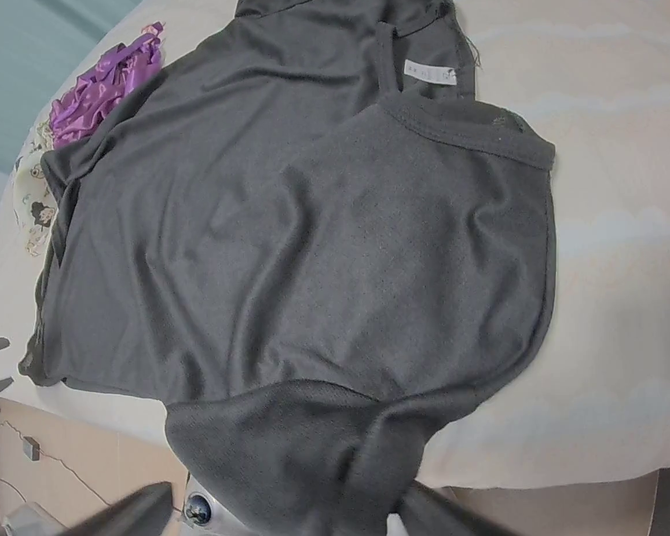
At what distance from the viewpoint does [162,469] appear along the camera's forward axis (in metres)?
0.629

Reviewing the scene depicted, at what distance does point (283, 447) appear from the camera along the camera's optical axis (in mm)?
128

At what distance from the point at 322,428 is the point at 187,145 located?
0.916 ft

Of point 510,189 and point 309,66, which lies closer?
point 510,189

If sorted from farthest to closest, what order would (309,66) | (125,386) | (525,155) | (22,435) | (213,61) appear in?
(22,435) > (213,61) > (309,66) > (125,386) > (525,155)

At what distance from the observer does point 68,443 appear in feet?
2.682

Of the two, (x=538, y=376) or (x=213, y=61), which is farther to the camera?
(x=213, y=61)

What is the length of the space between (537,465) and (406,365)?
0.079 meters

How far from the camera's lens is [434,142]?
0.541 ft

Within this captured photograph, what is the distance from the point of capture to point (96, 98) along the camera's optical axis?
0.380 metres

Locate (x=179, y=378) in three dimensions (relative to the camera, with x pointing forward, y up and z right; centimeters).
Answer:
(17.2, -7.1, -10.2)

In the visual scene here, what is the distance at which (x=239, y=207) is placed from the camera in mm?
207

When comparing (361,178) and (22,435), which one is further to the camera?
(22,435)

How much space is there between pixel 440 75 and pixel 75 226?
0.460 meters

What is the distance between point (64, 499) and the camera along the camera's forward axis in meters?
0.713

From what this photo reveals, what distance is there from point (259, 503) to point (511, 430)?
12.3cm

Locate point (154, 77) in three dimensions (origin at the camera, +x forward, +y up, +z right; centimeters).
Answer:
(35.3, 28.4, -23.5)

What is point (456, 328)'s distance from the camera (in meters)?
0.131

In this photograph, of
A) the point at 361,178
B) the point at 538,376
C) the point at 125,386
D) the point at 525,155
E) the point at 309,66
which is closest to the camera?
the point at 538,376

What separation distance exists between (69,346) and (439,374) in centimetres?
36.8

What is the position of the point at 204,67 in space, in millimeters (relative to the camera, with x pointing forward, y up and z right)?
(316, 249, -142)

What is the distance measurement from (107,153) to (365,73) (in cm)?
37.1

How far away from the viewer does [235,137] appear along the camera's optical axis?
0.242 meters
